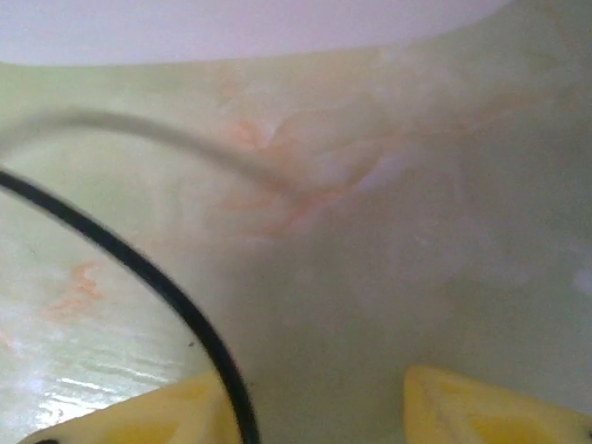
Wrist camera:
What's the camera depth reading for pixel (273, 161)? Answer in inches. -> 3.7
In this picture, how far from the camera is pixel (569, 202)? Answer in inches. -> 3.5
Tell me the distance from the camera to pixel (235, 267). Answer in inches. -> 3.8
